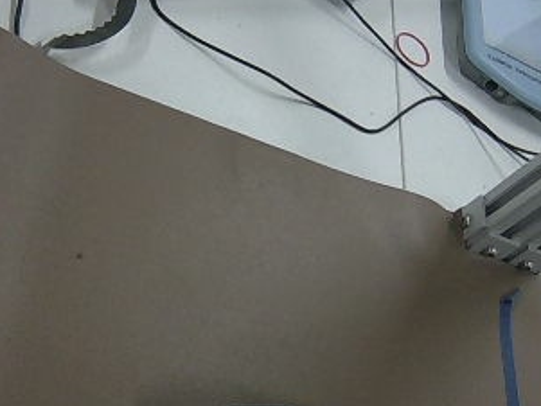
Q: What's the distance to the point at (218,60) from the camera position? Round it. Reply in plain English.
A: The depth is 69 centimeters.
Q: Based on this photo, what's the distance between the point at (31,128) and the point at (218,60)? Round it. Reply in plain English.
A: 28 centimeters or so.
Q: i need the depth for the point at (504,390)
Round it. Reply in plain English.
A: 51 centimeters or so.
Q: is the point at (487,300) behind the point at (31,128) depth-wise
True or false?
A: True.
Q: The point at (105,29) and the point at (35,216): which of them is farther from the lens? Reply in plain English.
A: The point at (105,29) is deeper.
Q: Along the viewing direction, how far away is the point at (121,176)? Round it. Reply in plain English.
A: Depth: 45 centimeters.
Q: Estimate how far the point at (35,216) lies from the point at (121,176) in the physical scene. Round it. Reply in plain English.
A: Just about 6 centimeters.
